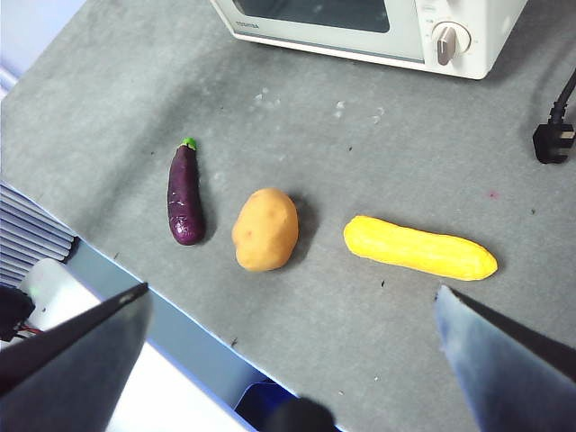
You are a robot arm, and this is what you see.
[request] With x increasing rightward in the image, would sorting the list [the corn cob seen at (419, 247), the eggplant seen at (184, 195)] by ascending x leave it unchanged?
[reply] no
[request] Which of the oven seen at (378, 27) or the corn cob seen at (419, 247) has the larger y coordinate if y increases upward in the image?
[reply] the oven
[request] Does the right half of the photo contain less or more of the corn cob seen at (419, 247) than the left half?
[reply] more
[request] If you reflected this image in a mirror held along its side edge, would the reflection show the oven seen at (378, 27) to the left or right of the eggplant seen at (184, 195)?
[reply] left
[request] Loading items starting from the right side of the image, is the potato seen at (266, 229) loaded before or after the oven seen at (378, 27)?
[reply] after
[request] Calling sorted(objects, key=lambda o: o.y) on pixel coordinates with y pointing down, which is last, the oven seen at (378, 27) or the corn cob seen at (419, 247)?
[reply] the corn cob
